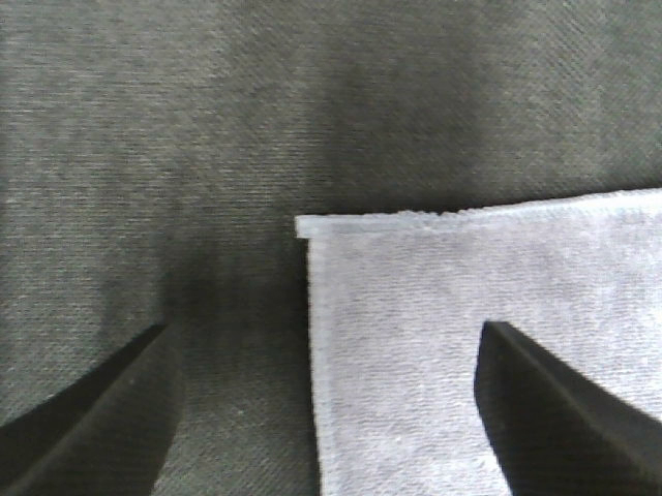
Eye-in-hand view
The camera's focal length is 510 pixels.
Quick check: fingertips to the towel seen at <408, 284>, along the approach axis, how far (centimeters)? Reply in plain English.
The approach-axis offset between the TCP and the towel seen at <408, 284> is 3.8 cm.
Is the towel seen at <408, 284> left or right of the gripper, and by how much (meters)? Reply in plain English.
The left/right gap between the gripper fingers and the towel seen at <408, 284> measures 0.025 m right.
